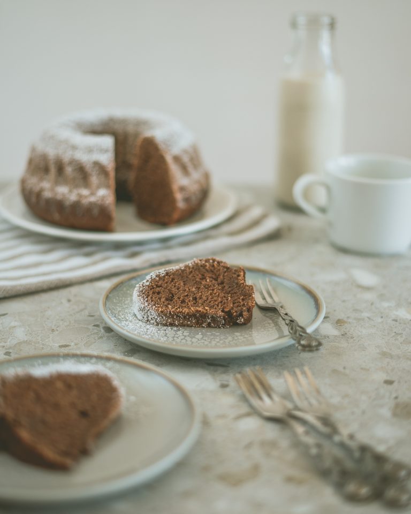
Quick one: is the glass milk bottle under 2.9 cm wide?
Options: No | Yes
No
What is the true length of the slice of cake at (x=195, y=295), not its size in pixels?
Options: 13.8 cm | 9.1 cm | 6.0 cm | 20.8 cm
9.1 cm
What would a ruler say the dark brown cake crust at (x=114, y=170) is, lengthwise?
Options: 7.8 cm | 5.1 cm | 18.9 cm | 12.2 cm
18.9 cm
What distance separates the slice of cake at (x=195, y=295) from the camera?
Options: 39.4 cm | 70.1 cm
70.1 cm
